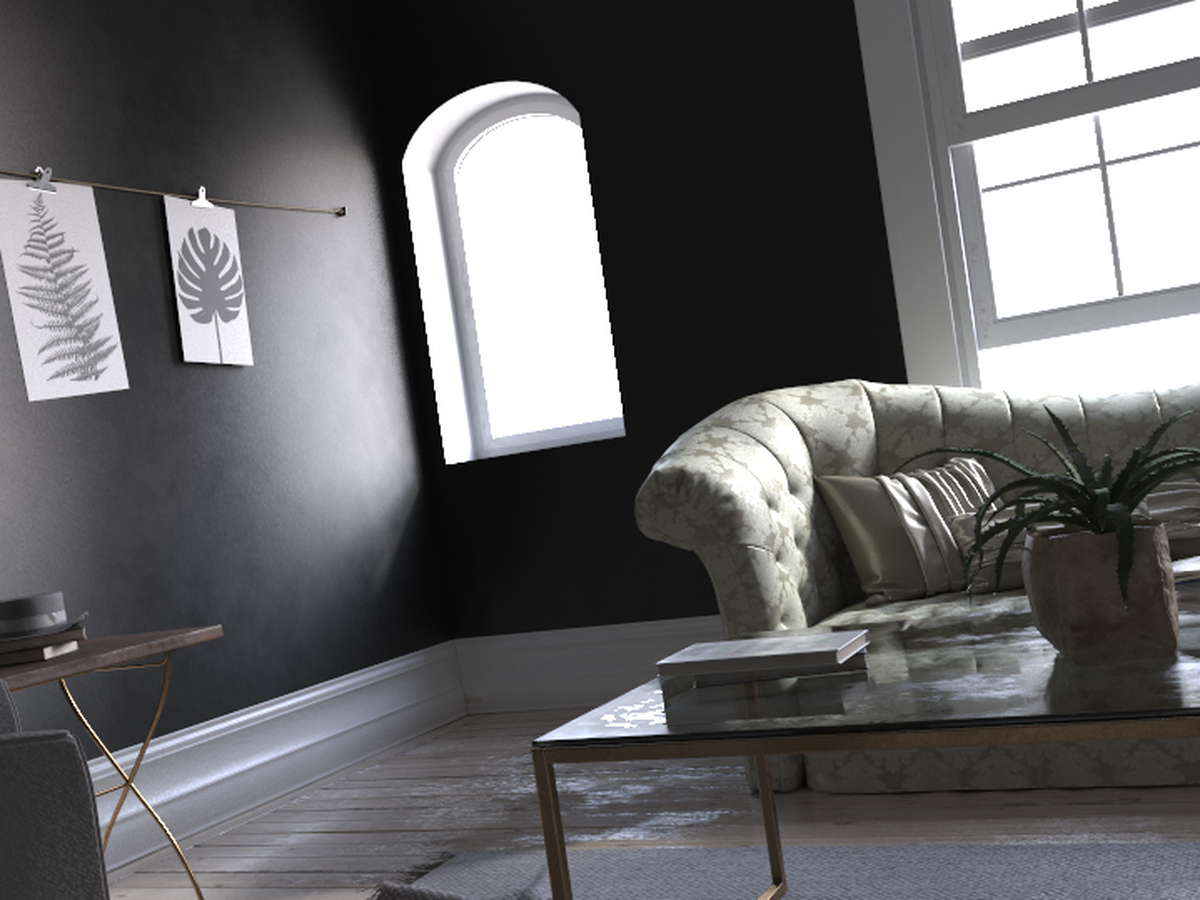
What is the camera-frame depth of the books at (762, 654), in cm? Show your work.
Edge pixels: (658, 669), (866, 646)
Real span across the line of sight ≈ 35.5 cm
Apparent span = sqrt((866 - 658)^2 + (669 - 646)^2) = 209 px
Focal length ≈ 1480 px
Depth = focal length * real span / apparent span = 1480 * 35.5 / 209 = 251.4 cm
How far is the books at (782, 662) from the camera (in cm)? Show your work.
Edge pixels: (677, 667), (864, 650)
Real span across the line of sight ≈ 32.5 cm
Apparent span = sqrt((864 - 677)^2 + (667 - 650)^2) = 188 px
Depth = focal length * real span / apparent span = 1480 * 32.5 / 188 = 255.9 cm
